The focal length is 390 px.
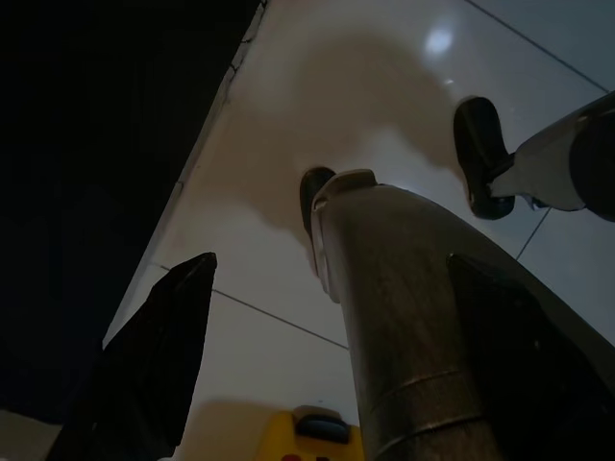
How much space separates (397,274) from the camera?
0.431 ft

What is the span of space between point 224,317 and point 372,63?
0.433 meters

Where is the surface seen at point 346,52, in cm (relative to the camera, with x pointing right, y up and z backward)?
(5.3, 24.5, -52.5)

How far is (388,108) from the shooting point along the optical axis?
21.55 inches

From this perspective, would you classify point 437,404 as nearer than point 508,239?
Yes

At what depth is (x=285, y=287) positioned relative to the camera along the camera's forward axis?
605 millimetres

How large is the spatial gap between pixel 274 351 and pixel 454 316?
54.9 cm

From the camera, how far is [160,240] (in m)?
0.546

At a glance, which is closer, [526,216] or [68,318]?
[68,318]

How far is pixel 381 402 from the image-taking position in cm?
9.9

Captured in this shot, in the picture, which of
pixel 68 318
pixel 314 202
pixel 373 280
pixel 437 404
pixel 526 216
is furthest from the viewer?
pixel 526 216

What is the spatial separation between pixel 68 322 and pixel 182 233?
0.182 metres

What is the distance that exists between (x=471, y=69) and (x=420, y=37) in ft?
0.294

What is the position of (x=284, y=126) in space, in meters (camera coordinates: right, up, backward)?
(-0.032, 0.148, -0.541)

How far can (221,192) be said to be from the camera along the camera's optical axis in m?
0.552

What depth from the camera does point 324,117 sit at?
544 millimetres

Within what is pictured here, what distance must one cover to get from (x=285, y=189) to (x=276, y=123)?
0.095 metres

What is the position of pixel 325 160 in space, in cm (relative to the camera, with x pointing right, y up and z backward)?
(2.5, 10.2, -55.9)

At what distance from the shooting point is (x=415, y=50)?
533mm

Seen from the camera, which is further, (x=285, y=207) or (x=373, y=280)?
(x=285, y=207)

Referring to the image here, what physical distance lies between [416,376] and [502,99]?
58.8 centimetres

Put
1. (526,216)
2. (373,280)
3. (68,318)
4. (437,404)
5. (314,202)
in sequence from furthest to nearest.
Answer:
(526,216), (68,318), (314,202), (373,280), (437,404)

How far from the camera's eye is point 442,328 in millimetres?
107
